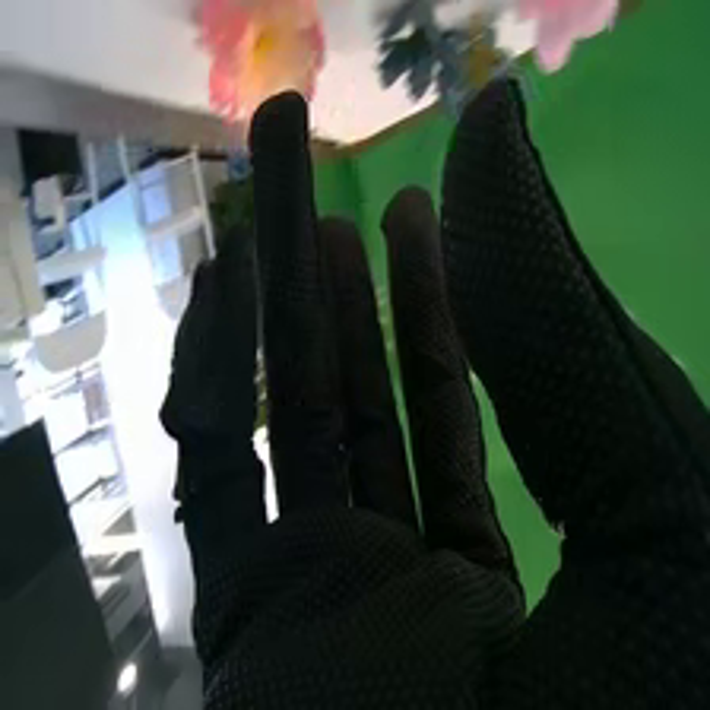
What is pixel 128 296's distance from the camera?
8.935ft

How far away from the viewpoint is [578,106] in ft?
3.394

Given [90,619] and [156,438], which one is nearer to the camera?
[90,619]

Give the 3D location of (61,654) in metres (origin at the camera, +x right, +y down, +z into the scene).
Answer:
(-0.552, 0.317, 0.662)

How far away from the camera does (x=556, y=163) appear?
3.508 ft

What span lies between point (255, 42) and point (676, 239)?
1.299m

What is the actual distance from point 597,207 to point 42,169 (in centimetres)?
209.6

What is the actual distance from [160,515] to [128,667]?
101.1 cm

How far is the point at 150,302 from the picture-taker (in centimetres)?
268.0

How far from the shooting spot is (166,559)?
300.1cm

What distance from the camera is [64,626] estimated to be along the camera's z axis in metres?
0.672

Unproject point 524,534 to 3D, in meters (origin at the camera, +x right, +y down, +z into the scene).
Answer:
(0.603, 0.371, 1.291)

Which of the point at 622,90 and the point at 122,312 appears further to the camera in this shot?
the point at 122,312

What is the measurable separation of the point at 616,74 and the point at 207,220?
235.7cm

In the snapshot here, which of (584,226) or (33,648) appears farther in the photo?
(584,226)

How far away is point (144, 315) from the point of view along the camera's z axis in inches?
106.56

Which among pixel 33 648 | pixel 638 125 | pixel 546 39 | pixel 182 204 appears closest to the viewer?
pixel 546 39

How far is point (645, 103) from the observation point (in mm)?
987

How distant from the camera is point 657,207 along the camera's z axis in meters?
1.009

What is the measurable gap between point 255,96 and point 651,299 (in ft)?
4.226

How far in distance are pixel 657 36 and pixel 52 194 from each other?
2244mm

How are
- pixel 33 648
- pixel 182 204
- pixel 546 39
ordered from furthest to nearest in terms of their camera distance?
1. pixel 182 204
2. pixel 33 648
3. pixel 546 39

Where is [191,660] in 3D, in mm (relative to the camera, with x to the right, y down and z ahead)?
(-1460, 1526, 3119)
